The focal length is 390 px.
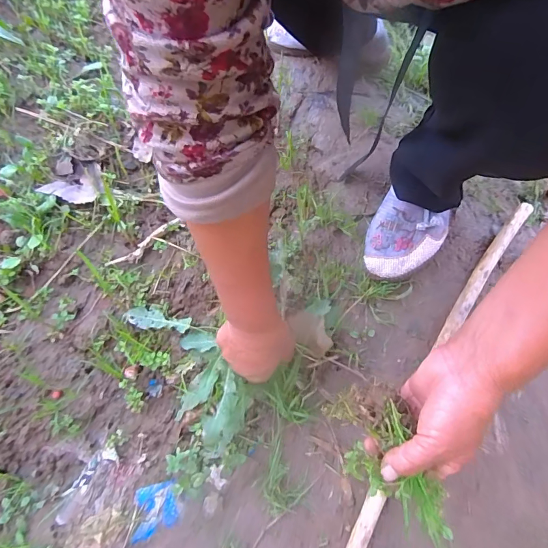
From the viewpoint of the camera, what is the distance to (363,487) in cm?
40.1

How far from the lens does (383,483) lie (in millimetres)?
322

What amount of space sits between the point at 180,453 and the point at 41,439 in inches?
7.38

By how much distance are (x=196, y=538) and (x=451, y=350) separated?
1.050 feet

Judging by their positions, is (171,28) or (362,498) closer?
(171,28)

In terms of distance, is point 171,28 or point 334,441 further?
point 334,441

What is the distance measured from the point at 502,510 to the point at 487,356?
211 mm

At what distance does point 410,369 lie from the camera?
0.446 meters

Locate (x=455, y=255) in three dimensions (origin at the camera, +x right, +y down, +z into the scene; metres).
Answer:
(0.239, -0.024, 0.499)

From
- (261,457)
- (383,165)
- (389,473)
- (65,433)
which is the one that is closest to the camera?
(389,473)

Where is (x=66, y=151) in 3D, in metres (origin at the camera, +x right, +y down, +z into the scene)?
(-0.340, -0.202, 0.639)

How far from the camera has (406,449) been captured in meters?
0.304

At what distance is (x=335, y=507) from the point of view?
0.401m

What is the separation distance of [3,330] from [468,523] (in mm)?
611

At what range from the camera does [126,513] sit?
42.9 centimetres

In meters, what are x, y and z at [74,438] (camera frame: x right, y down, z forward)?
(-0.244, 0.202, 0.491)

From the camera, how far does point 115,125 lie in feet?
2.224

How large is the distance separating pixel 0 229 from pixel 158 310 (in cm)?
30.3

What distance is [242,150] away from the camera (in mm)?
257

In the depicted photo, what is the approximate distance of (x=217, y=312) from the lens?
20.95 inches

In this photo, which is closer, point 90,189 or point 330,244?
point 330,244

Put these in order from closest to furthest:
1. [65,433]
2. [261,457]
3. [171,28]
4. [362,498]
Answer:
1. [171,28]
2. [362,498]
3. [261,457]
4. [65,433]

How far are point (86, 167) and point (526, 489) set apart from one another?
2.386 ft
